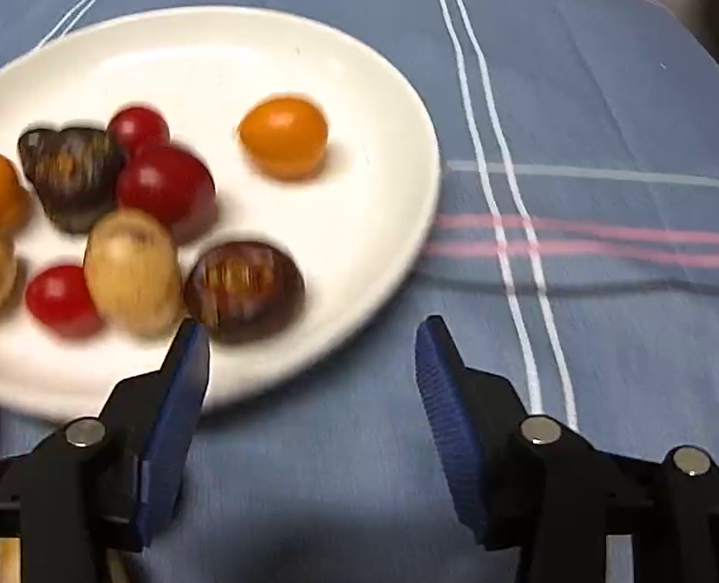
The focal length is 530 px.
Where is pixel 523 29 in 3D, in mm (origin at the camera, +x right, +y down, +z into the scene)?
(118, -175, 321)

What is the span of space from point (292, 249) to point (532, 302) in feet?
0.320

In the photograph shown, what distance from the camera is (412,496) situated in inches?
6.29

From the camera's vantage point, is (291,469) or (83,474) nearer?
(83,474)

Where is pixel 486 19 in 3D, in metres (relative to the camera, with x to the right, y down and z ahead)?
(0.093, -0.186, 0.327)

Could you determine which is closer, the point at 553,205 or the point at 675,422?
the point at 675,422

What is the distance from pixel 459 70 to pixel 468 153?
7.3 cm

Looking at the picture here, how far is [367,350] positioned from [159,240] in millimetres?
82

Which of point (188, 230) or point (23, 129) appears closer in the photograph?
point (188, 230)

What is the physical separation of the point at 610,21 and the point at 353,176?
0.899 ft

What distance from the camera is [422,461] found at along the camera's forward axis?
0.167m

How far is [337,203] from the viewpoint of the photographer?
225 millimetres

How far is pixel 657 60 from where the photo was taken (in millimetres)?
313

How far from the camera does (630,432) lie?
17.0cm

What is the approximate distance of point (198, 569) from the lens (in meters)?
0.141

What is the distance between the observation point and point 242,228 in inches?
8.52

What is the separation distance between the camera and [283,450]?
0.546 ft
